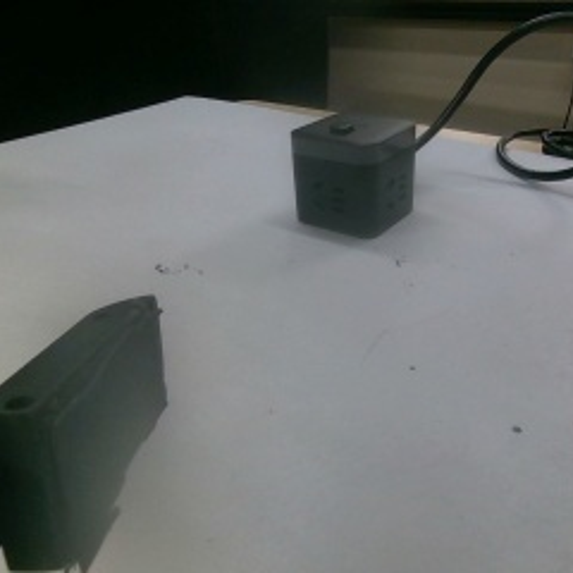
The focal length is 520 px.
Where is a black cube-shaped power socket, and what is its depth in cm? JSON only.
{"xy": [354, 149], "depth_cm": 28.2}
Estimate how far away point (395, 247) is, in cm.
29.9
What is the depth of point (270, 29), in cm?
117.7
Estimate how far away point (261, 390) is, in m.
0.200
